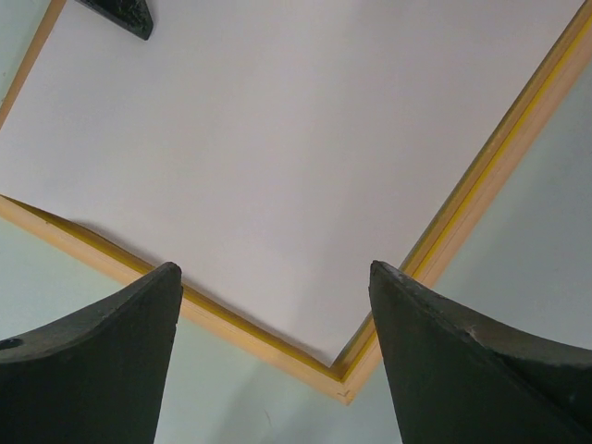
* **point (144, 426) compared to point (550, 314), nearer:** point (144, 426)
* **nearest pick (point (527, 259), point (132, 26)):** point (132, 26)
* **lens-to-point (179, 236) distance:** 30.5 cm
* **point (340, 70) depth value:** 29.2 cm
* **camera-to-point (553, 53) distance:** 29.4 cm
